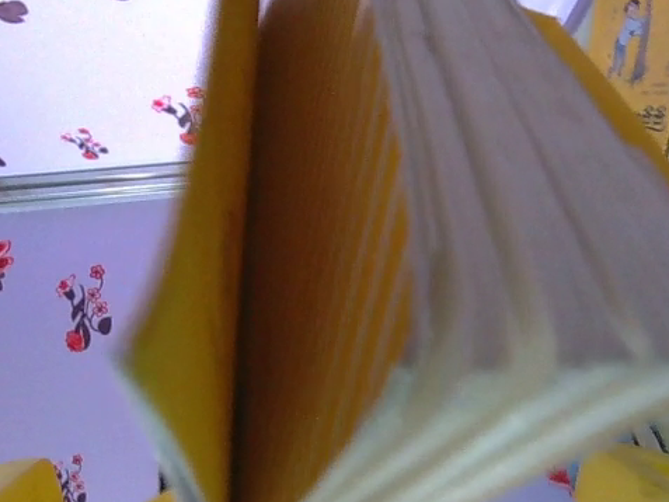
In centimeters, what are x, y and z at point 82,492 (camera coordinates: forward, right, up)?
(59.8, -28.8, -27.6)

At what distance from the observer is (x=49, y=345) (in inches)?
26.07

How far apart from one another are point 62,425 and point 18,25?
0.438m

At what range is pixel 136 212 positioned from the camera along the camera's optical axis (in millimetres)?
734

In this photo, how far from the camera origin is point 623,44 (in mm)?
413

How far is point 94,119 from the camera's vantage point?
2.024 ft

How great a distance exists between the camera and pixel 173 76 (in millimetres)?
566

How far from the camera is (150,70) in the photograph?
55.4 centimetres

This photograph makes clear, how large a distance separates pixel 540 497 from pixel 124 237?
1.983ft

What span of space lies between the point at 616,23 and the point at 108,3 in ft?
1.358

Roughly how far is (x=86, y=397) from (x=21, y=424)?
3.17 inches

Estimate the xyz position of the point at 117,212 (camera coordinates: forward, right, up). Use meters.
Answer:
(0.733, -0.298, 0.053)

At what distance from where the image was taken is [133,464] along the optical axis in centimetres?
61.2

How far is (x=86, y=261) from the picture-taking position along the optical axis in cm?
70.6

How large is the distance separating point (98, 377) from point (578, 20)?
643mm

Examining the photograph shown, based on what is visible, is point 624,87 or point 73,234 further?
point 73,234

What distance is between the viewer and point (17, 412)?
0.630 m

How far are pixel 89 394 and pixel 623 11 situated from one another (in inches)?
25.93

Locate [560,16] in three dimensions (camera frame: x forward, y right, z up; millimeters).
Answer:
(530, 214, 223)
